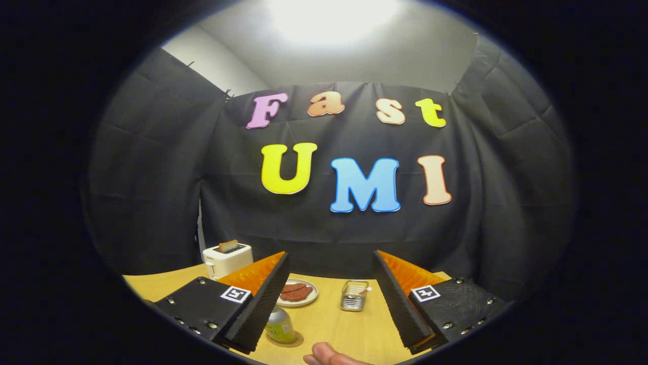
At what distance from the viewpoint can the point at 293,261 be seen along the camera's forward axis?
2.352ft

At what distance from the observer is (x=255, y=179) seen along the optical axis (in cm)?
81.9

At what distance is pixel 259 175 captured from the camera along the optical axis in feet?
2.692

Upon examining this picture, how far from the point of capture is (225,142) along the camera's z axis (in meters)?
0.915

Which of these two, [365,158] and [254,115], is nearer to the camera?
[365,158]

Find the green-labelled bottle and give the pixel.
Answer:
(280,327)

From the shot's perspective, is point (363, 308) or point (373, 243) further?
point (373, 243)

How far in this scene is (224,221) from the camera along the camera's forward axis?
813 millimetres

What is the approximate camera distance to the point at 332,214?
0.737 meters

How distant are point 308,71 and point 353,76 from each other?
0.640 m

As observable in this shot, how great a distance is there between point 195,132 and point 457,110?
181.6cm

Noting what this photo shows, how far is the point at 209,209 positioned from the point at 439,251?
4.350ft

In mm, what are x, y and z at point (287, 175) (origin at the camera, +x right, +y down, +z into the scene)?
(-204, -80, 802)

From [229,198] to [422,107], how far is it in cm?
133.6

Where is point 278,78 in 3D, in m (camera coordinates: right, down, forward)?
(-0.765, -1.933, 1.892)

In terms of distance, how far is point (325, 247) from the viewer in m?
0.712

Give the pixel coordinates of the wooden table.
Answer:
(334,319)

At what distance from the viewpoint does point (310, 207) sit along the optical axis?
75.4cm

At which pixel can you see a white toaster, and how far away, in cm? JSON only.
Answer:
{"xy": [228, 258], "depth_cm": 43.5}

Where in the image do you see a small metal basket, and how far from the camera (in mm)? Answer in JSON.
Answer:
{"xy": [354, 295], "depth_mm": 370}

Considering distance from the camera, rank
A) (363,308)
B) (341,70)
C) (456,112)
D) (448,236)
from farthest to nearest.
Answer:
(341,70), (456,112), (448,236), (363,308)
